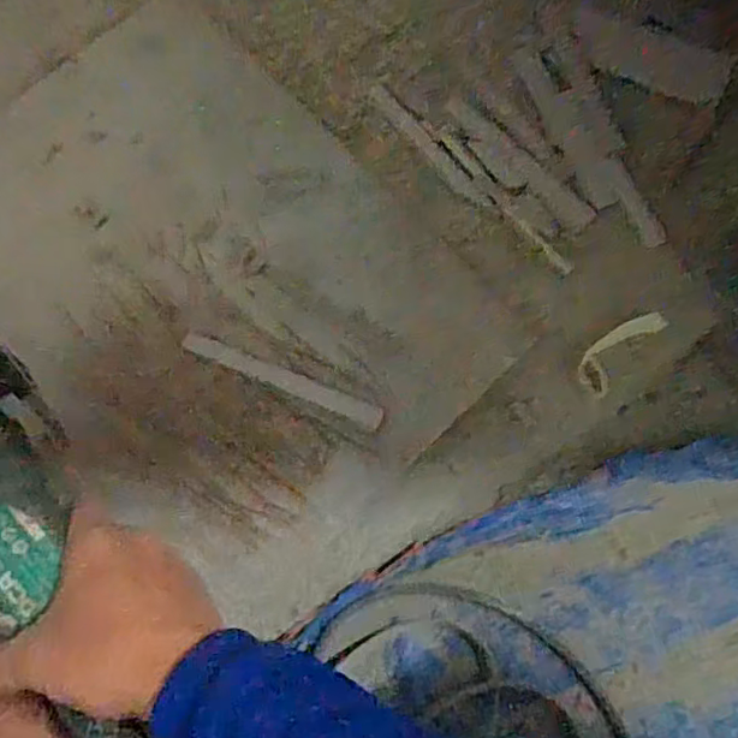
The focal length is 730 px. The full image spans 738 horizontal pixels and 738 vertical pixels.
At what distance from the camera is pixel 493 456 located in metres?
0.53

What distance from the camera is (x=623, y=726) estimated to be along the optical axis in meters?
0.51

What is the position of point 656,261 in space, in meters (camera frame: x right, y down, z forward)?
(0.213, -0.080, 0.543)

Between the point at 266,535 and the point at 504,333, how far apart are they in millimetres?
220

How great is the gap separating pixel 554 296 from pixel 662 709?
30.1 cm

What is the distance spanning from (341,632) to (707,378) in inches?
12.96

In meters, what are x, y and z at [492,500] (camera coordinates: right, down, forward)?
(0.091, 0.097, 0.541)

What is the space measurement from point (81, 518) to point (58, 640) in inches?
2.67

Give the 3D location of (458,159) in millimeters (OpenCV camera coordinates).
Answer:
(69, -163, 570)

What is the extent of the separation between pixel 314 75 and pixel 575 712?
52.4 centimetres

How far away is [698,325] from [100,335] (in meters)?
0.43

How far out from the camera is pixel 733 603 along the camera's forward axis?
0.53 m

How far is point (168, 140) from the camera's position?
0.57 metres

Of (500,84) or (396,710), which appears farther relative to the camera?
(500,84)

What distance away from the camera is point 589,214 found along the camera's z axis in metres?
0.55

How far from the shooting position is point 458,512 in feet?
1.75

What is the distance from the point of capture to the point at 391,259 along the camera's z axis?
1.788 ft

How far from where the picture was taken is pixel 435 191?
0.56 meters

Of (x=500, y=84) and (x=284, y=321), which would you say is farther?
(x=500, y=84)

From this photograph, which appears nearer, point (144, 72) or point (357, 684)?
point (357, 684)

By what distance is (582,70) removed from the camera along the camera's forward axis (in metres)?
0.58
